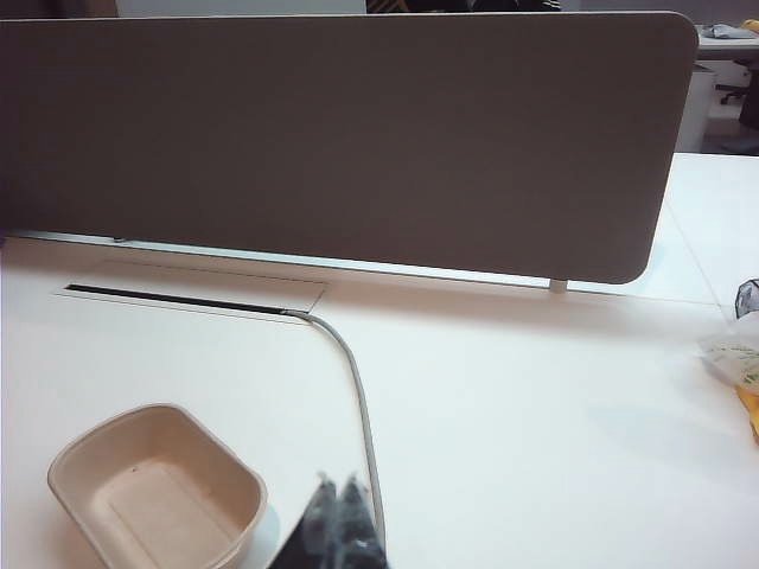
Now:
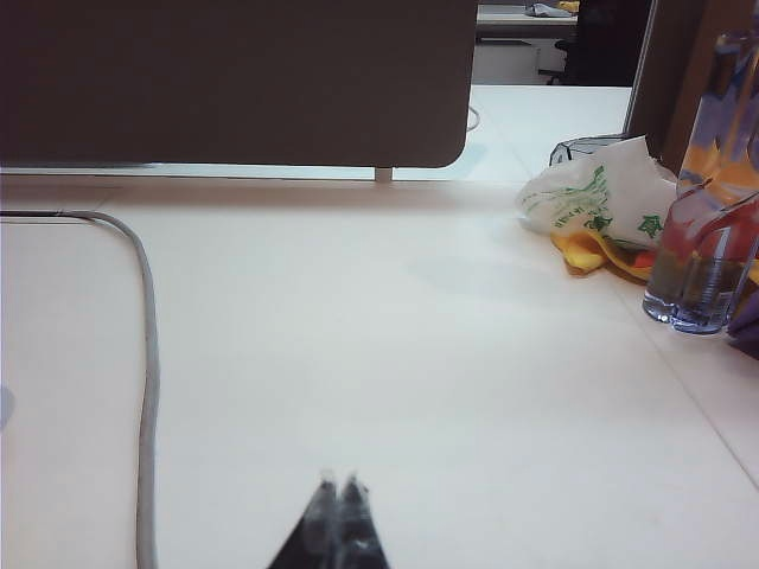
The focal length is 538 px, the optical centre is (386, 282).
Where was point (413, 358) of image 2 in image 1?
[598, 532]
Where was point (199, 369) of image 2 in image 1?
[412, 511]
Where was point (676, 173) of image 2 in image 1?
out of view
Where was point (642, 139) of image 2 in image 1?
out of view
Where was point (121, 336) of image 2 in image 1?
[347, 461]
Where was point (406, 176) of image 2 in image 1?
[580, 286]
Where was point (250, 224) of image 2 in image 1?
[438, 338]
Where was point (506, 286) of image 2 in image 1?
[689, 451]
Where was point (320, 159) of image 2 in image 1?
[500, 270]
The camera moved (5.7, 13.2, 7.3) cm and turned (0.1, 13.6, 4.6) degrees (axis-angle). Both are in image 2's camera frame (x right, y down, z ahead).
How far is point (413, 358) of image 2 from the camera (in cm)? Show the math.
In image 1: (598, 532)
Lens distortion: small
With the camera's turn undone = (598, 532) rotated by (-0.1, -13.6, -4.6) degrees = (479, 505)
Disparity in y = 505 - 358 = 147 px
Pixels from centre = 505 - 282 = 223 px
Depth = (focal length · move down - pixels from centre · move ahead) / disparity = (538 · 13.2 - 223 · 7.3) / 147 = (7101.6 - 1627.9) / 147 = 5473.7 / 147 = 37.2 cm
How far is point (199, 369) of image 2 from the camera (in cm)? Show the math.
In image 1: (412, 511)
Lens distortion: small
With the camera's turn undone = (412, 511) rotated by (-0.1, -13.6, -4.6) degrees = (302, 517)
Disparity in y = 517 - 369 = 148 px
Pixels from centre = 517 - 282 = 235 px
Depth = (focal length · move down - pixels from centre · move ahead) / disparity = (538 · 13.2 - 235 · 7.3) / 148 = (7101.6 - 1715.5) / 148 = 5386.1 / 148 = 36.4 cm
